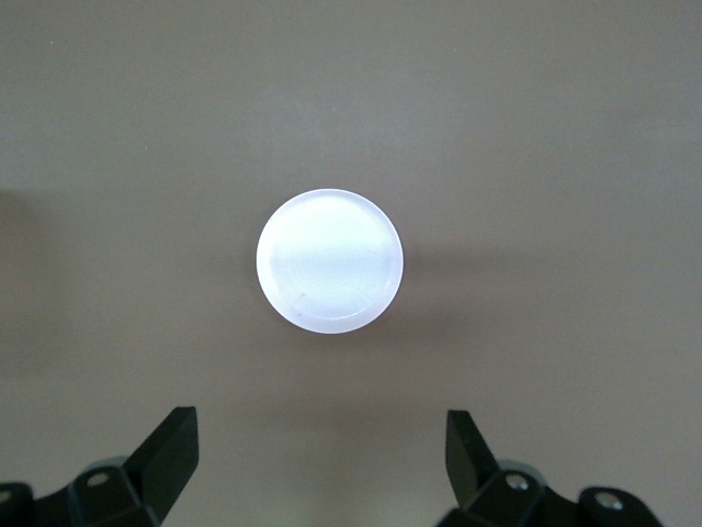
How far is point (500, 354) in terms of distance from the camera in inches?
22.28

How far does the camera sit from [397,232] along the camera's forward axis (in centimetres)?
54.1

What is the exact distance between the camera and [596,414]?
1.895 ft

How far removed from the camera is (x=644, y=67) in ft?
1.642

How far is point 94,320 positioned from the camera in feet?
1.874

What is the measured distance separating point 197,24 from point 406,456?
621 millimetres

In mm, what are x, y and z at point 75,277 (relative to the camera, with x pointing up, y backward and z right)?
(-16, -561, -372)

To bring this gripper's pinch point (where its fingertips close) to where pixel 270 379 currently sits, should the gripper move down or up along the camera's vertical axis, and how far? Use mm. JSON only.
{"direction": "down", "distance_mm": 96}

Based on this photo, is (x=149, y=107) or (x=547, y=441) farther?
(x=547, y=441)

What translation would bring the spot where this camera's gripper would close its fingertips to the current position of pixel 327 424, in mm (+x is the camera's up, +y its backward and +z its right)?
(-162, -426, -26)

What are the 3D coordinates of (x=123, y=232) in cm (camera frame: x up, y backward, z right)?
(4.3, -54.9, -30.0)

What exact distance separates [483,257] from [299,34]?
0.353m

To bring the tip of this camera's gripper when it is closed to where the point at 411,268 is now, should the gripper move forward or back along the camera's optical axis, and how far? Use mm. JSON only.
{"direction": "forward", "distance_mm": 385}

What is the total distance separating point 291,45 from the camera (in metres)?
0.505

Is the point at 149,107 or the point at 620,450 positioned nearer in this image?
the point at 149,107

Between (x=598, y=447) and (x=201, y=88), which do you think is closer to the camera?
(x=201, y=88)

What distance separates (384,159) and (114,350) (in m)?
0.445

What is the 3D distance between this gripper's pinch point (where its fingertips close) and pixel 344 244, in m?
0.385

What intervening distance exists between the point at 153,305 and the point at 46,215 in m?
0.178

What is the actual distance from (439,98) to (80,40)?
440 millimetres

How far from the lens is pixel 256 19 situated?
50.1 cm

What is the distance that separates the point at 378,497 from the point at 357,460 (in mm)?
67

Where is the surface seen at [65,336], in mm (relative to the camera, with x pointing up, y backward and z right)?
(-98, -576, -395)

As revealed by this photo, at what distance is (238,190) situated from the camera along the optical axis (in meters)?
0.537

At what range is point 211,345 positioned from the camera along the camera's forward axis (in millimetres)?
574
